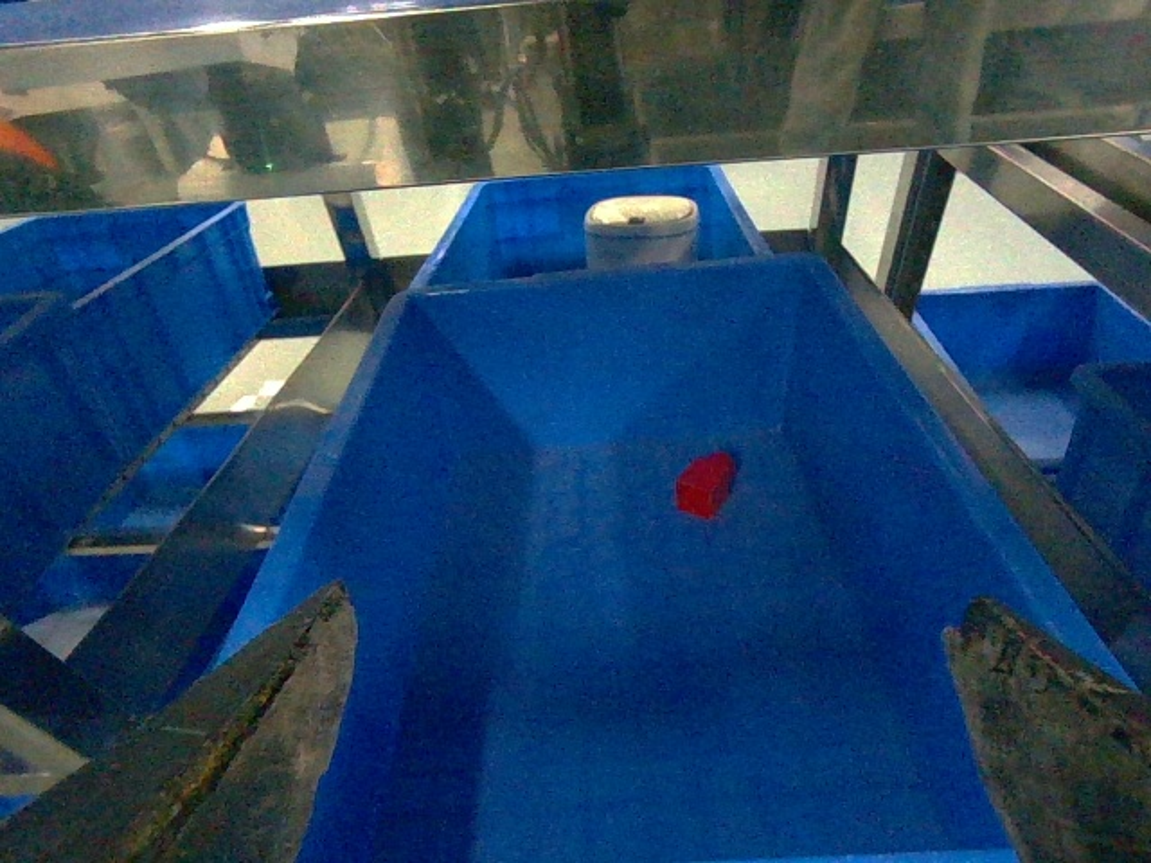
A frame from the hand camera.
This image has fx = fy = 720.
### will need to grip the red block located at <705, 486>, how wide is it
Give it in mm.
About 45 millimetres.

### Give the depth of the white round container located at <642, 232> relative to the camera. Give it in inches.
About 31.9 inches.

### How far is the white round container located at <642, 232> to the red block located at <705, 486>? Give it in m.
About 0.358 metres.

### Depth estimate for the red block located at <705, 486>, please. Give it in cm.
About 58.2 centimetres.

